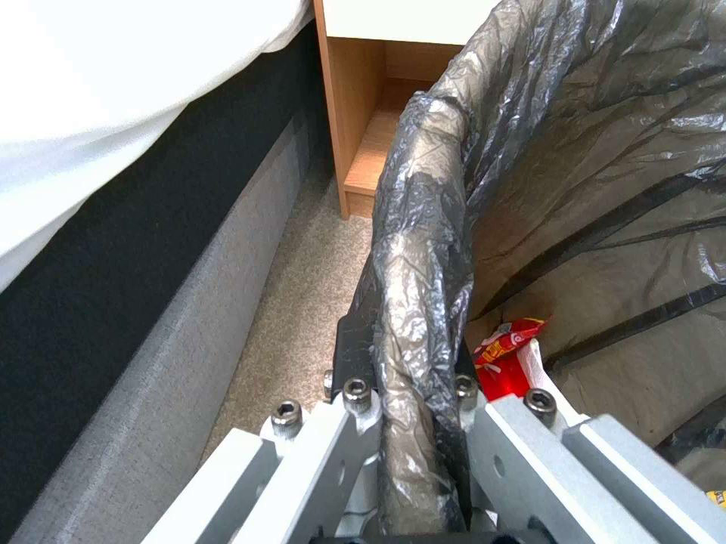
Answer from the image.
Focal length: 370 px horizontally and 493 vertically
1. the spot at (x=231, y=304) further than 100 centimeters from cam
no
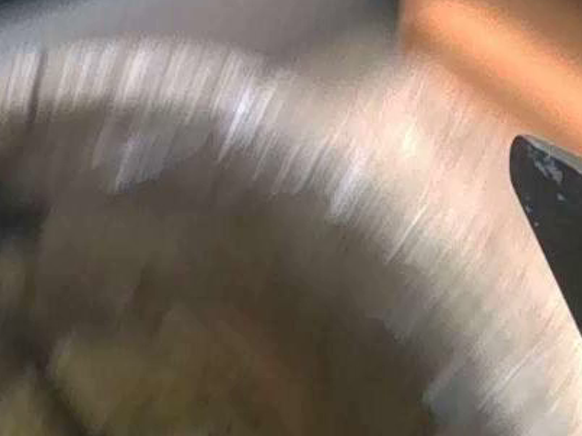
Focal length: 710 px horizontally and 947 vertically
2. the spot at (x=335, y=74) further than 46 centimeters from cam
yes
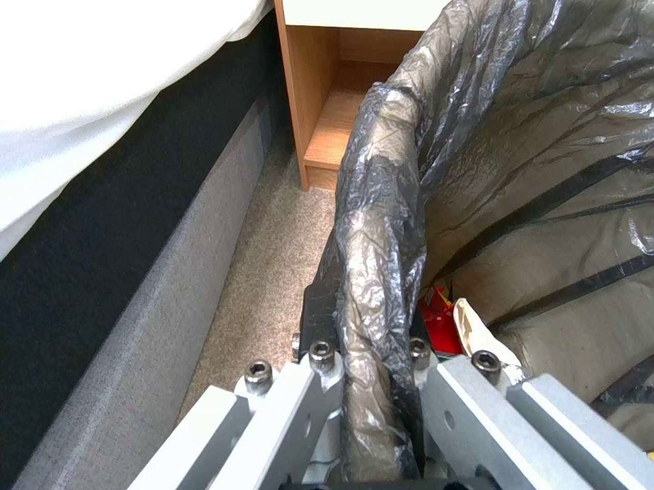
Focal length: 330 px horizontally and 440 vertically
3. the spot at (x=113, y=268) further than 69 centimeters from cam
no
